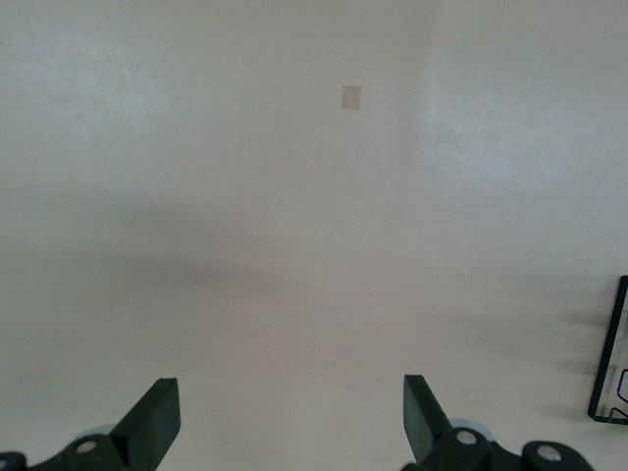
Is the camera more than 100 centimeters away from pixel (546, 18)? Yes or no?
No.
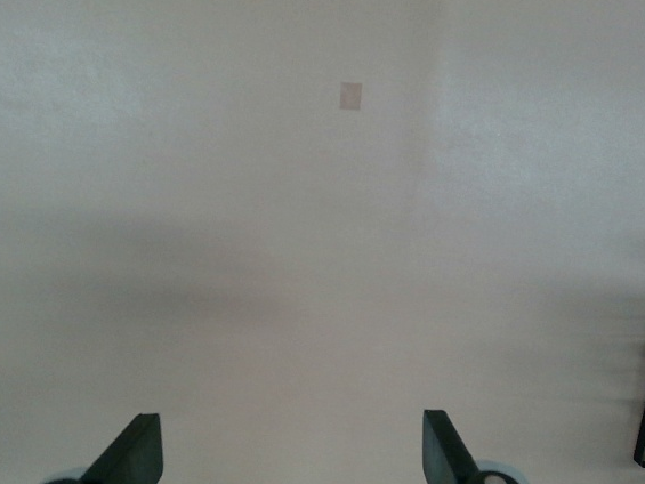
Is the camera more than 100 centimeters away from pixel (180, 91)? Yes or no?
No.
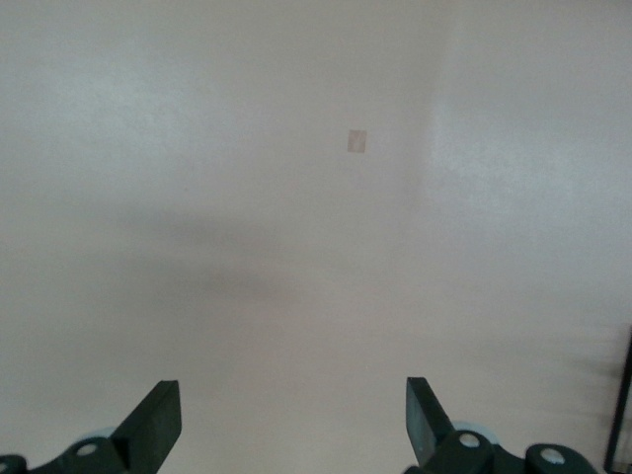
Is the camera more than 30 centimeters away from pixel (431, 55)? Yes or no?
Yes.
